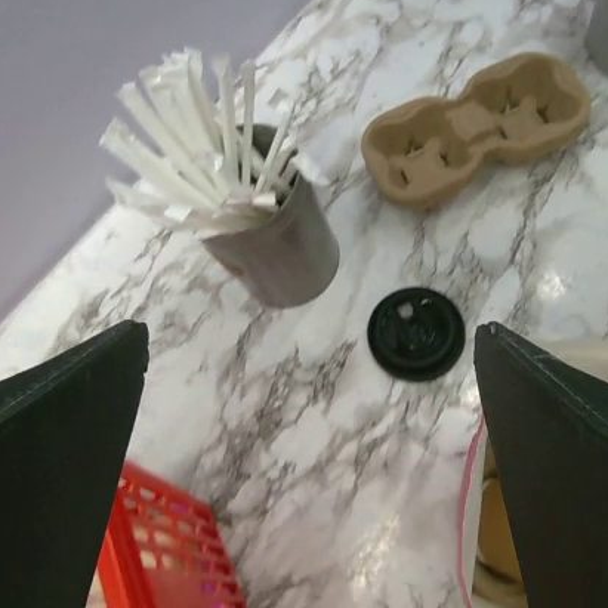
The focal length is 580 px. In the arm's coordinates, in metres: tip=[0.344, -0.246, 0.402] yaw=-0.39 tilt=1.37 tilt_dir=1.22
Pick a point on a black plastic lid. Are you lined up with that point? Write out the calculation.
Black plastic lid: pixel (414, 333)
Where the gripper would land if it went straight down: (414, 496)
Gap right in the image ≈ 0.012 m
Gap up in the image ≈ 0.135 m
Image right, in the arm's axes = (cos(yaw), sin(yaw)) = (cos(-0.39), sin(-0.39)) = (0.925, -0.380)
Image up, in the arm's axes = (-sin(yaw), cos(yaw)) = (0.380, 0.925)
Move = gap right · image right + gap up · image up = 0.012 · (0.925, -0.380) + 0.135 · (0.380, 0.925) = (0.062, 0.120) m
Goal = tip + move = (0.344, -0.246) + (0.062, 0.120) = (0.406, -0.126) m
Distance to move = √(0.062² + 0.120²) = 0.135 m
Lined up (within 0.02 m)? 0.135 ≥ 0.02, so no
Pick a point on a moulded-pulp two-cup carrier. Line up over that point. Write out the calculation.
Moulded-pulp two-cup carrier: pixel (480, 126)
Where the gripper would land if it went straight down: (414, 496)
Gap right in the image ≈ 0.089 m
Gap up in the image ≈ 0.317 m
Image right, in the arm's axes = (cos(yaw), sin(yaw)) = (cos(-0.39), sin(-0.39)) = (0.925, -0.380)
Image up, in the arm's axes = (-sin(yaw), cos(yaw)) = (0.380, 0.925)
Move = gap right · image right + gap up · image up = 0.089 · (0.925, -0.380) + 0.317 · (0.380, 0.925) = (0.203, 0.259) m
Goal = tip + move = (0.344, -0.246) + (0.203, 0.259) = (0.547, 0.013) m
Distance to move = √(0.203² + 0.259²) = 0.329 m
Lined up already (within 0.02 m)? 0.329 ≥ 0.02, so no
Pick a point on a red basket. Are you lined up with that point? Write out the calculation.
Red basket: pixel (169, 548)
Where the gripper would land if it went straight down: (414, 496)
Gap right in the image ≈ -0.146 m
Gap up in the image ≈ -0.042 m
Image right, in the arm's axes = (cos(yaw), sin(yaw)) = (cos(-0.39), sin(-0.39)) = (0.925, -0.380)
Image up, in the arm's axes = (-sin(yaw), cos(yaw)) = (0.380, 0.925)
Move = gap right · image right + gap up · image up = -0.146 · (0.925, -0.380) + (-0.042) · (0.380, 0.925) = (-0.151, 0.017) m
Goal = tip + move = (0.344, -0.246) + (-0.151, 0.017) = (0.193, -0.229) m
Distance to move = √((-0.151)² + 0.017²) = 0.152 m
Lined up (within 0.02 m)? 0.152 ≥ 0.02, so no
